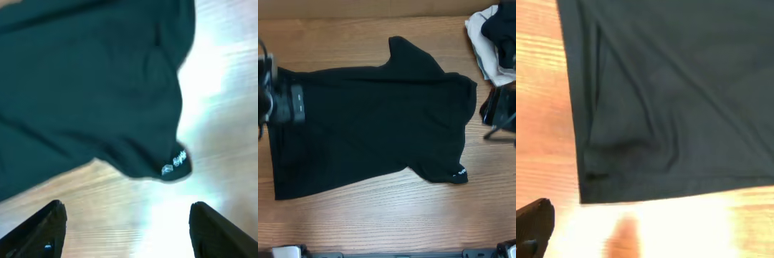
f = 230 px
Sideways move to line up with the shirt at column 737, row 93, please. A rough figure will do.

right 11 centimetres

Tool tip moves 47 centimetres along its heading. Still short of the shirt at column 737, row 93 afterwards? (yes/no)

no

